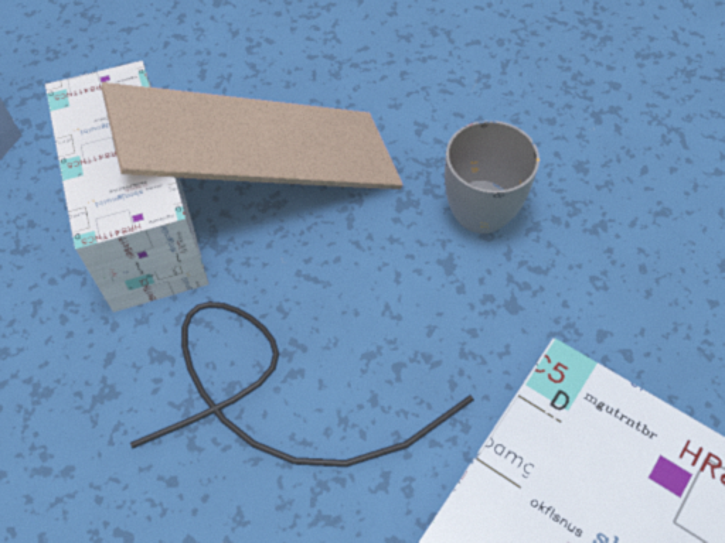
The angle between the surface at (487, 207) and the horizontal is 87°.
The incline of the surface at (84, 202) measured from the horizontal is 0°.
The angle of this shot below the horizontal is 59°.
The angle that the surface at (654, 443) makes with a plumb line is 90°.
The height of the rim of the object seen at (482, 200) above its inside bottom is 4.5 centimetres.
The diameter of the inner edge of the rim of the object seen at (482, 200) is 4.7 centimetres.
